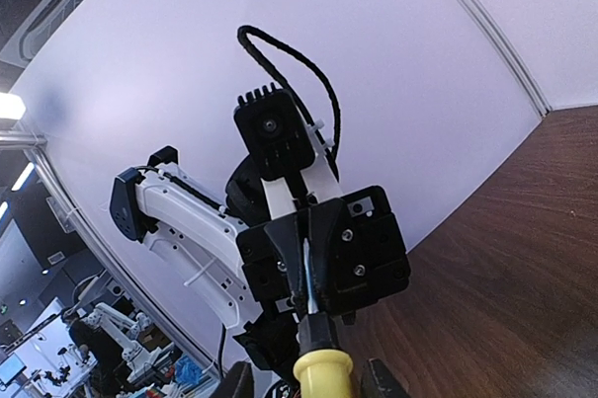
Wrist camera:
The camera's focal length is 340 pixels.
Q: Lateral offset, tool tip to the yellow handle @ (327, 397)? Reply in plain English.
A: Looks like 0.2in right.
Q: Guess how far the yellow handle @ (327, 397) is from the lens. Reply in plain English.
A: Estimated at 3.1in.
